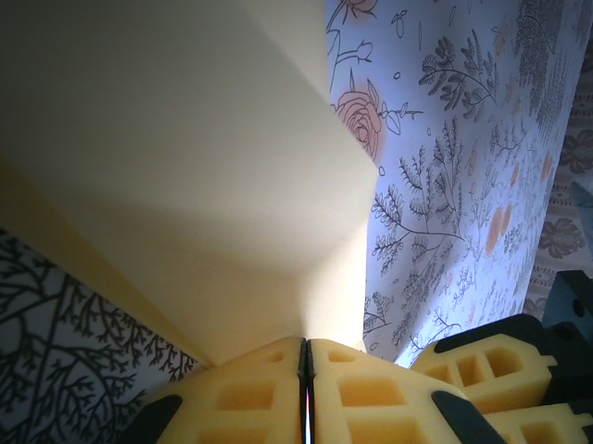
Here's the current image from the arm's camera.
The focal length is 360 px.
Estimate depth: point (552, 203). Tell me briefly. Its depth is about 23 in.
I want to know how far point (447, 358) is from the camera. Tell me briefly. 5 in, roughly.
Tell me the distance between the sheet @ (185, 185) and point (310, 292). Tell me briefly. Roughly 2 in in a straight line.
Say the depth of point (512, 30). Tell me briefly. Roughly 8 in from the viewpoint.
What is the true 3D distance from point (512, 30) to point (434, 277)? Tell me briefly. Somewhere around 6 in.
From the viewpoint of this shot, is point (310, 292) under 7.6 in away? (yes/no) yes
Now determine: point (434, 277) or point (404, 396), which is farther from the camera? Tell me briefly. Point (434, 277), by depth.
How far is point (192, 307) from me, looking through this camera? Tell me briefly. About 3 in from the camera.
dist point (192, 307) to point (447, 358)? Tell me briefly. I get 4 in.
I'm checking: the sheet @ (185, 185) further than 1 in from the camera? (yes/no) yes
